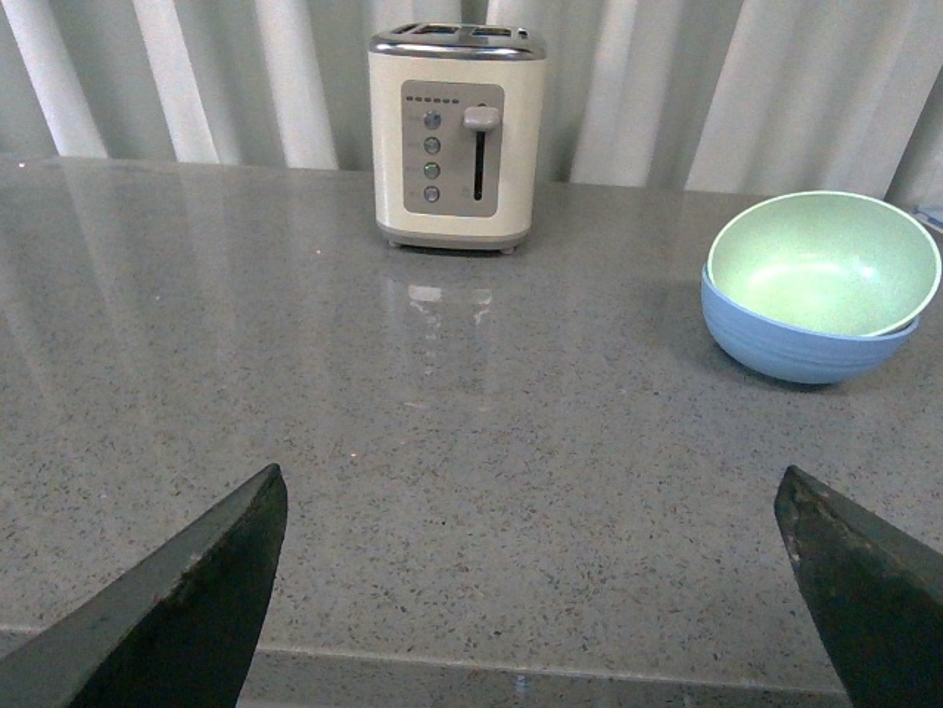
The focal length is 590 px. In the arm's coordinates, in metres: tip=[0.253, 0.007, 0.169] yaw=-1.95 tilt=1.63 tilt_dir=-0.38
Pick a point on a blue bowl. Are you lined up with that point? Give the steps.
Blue bowl: at (787, 353)
Where the gripper would land if lowered vertically: below the image
Offset right in the image ~ 0.187 m
Offset up in the image ~ 0.238 m
Image right, in the arm's axes = (cos(yaw), sin(yaw)) = (cos(-1.95), sin(-1.95)) = (-0.370, -0.929)
Image up, in the arm's axes = (-sin(yaw), cos(yaw)) = (0.929, -0.370)
Move = offset right * image right + offset up * image up = 0.187 * (-0.370, -0.929) + 0.238 * (0.929, -0.370) = (0.152, -0.262) m
Target = tip + move = (0.253, 0.007) + (0.152, -0.262) = (0.405, -0.255) m
Length of the move = sqrt(0.152**2 + (-0.262)**2) = 0.303 m
Lined up (within 0.02 m)? 0.303 >= 0.02, so no
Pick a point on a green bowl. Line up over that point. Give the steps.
Green bowl: at (819, 261)
Where the gripper would land if lowered vertically: below the image
Offset right in the image ~ 0.249 m
Offset up in the image ~ 0.333 m
Image right, in the arm's axes = (cos(yaw), sin(yaw)) = (cos(-1.95), sin(-1.95)) = (-0.370, -0.929)
Image up, in the arm's axes = (-sin(yaw), cos(yaw)) = (0.929, -0.370)
Move = offset right * image right + offset up * image up = 0.249 * (-0.370, -0.929) + 0.333 * (0.929, -0.370) = (0.217, -0.355) m
Target = tip + move = (0.253, 0.007) + (0.217, -0.355) = (0.470, -0.348) m
Length of the move = sqrt(0.217**2 + (-0.355)**2) = 0.416 m
Lined up before moving (within 0.02 m)? 0.416 >= 0.02, so no
